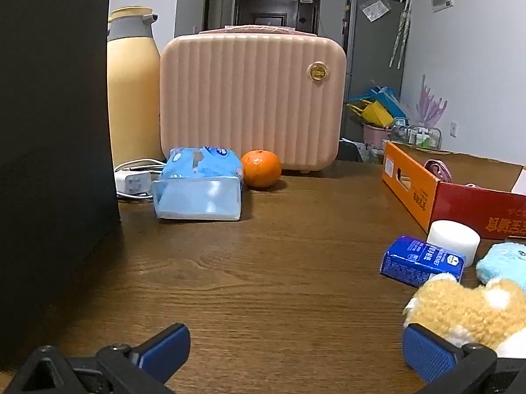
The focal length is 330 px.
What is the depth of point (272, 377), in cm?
20.2
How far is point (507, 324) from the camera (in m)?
0.181
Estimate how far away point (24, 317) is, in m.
0.193
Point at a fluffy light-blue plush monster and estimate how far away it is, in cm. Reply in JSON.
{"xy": [513, 261], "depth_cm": 28.3}
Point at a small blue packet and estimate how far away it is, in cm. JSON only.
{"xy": [411, 259], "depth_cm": 29.2}
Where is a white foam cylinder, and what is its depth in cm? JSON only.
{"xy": [451, 235], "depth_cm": 33.0}
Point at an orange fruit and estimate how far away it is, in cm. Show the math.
Position in the image: (263, 167)
Opposite edges: (259, 150), (264, 188)
Span in the image = √((264 − 259)² + (188 − 150)²) = 38 px
Real span ≈ 5.8 cm
Distance = focal length × real span / span in the image = 330 × 5.8 / 38 = 50.4 cm
